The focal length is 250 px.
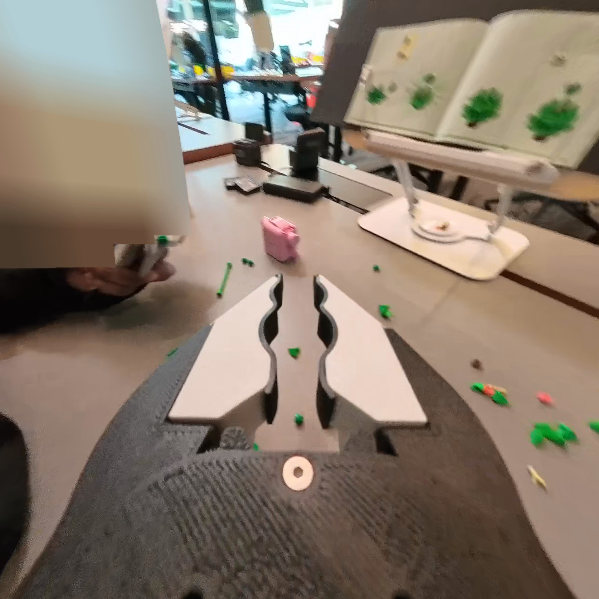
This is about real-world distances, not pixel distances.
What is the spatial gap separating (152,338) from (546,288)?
0.48m

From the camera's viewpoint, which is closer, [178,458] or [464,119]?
[178,458]

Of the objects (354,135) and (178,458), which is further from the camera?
(354,135)

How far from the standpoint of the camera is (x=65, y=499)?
18.1 centimetres

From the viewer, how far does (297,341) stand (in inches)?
10.77

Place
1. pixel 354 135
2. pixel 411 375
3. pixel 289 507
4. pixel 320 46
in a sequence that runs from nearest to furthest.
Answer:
pixel 289 507 → pixel 411 375 → pixel 354 135 → pixel 320 46

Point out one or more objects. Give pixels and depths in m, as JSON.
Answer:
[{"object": "table", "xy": [421, 311], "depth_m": 0.298}]

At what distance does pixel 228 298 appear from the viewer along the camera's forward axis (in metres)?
0.33

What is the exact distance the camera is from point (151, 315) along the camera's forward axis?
30.7 centimetres

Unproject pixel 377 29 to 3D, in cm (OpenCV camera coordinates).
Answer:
(10.0, -34.5, 32.1)

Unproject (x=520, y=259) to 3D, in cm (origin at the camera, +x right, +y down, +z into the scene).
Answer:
(31.6, -5.7, 36.0)

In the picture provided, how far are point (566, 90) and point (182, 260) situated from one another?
0.46 m

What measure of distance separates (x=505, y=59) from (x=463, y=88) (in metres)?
0.04

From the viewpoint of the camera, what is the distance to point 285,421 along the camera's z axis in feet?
0.70

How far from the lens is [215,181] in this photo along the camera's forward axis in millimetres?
624

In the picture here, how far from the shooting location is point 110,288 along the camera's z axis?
0.27 metres

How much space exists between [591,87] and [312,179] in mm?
473

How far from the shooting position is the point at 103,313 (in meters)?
0.31
